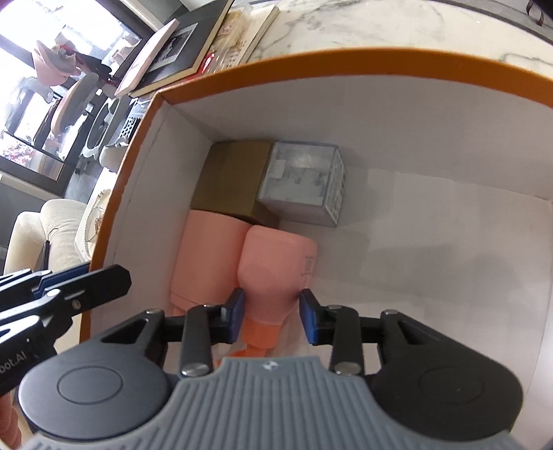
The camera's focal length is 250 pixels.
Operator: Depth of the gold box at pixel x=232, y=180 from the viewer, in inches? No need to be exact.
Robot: 7
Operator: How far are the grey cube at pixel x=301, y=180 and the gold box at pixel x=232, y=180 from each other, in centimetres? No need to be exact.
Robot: 5
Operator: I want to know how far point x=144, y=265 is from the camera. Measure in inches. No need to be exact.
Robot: 6
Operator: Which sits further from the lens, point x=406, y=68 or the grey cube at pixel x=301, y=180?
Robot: grey cube at pixel x=301, y=180
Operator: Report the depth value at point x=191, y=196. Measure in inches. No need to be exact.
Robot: 8
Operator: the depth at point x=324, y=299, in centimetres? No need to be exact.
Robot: 18
